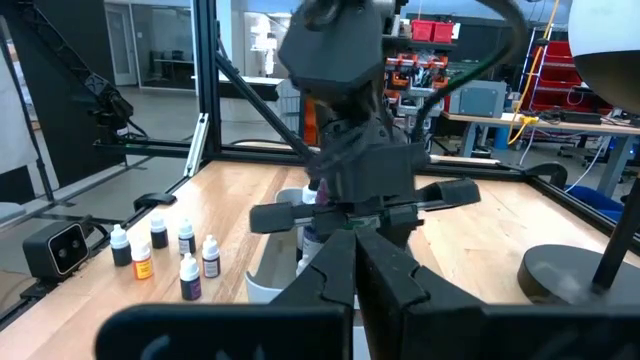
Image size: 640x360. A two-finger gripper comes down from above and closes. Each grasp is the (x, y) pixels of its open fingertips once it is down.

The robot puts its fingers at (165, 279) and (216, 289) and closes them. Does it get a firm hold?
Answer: Yes

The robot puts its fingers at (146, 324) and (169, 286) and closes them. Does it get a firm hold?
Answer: No

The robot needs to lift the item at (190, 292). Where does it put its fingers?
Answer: [[168, 288], [210, 279]]

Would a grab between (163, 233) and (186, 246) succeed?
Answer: No

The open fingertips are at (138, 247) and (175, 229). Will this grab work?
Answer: Yes

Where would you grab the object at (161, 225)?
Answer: [[143, 234], [177, 242]]

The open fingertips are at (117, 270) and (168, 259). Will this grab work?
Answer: Yes

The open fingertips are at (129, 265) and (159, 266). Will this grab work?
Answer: Yes

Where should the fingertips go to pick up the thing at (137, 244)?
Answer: [[123, 272], [162, 262]]

